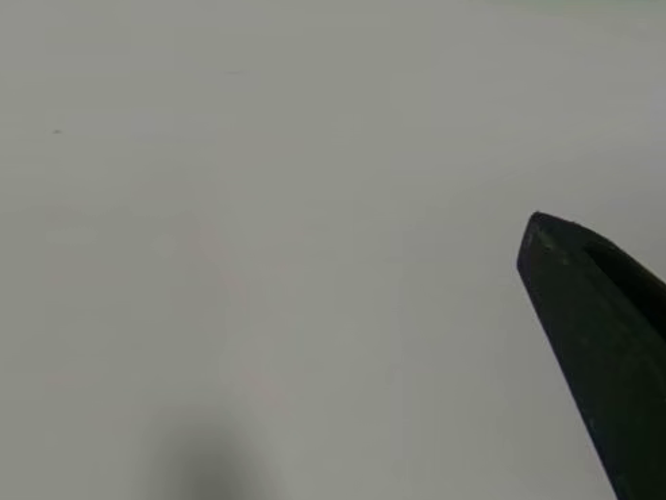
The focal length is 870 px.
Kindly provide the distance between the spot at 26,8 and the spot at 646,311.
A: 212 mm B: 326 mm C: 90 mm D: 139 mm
B: 326 mm
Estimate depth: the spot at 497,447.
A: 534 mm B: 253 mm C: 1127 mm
B: 253 mm
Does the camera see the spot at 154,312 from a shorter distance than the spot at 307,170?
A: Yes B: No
A: Yes
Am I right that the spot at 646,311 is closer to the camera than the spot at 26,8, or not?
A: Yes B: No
A: Yes
